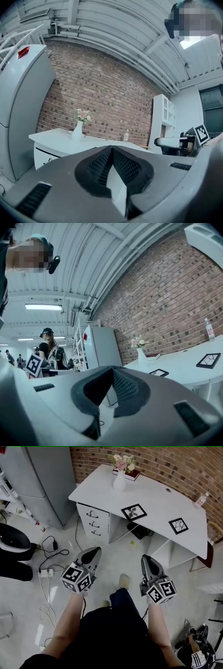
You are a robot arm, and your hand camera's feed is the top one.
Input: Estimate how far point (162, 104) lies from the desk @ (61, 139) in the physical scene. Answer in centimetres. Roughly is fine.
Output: around 184 cm
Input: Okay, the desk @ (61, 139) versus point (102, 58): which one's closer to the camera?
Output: the desk @ (61, 139)
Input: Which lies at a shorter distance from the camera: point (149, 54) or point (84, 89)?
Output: point (84, 89)
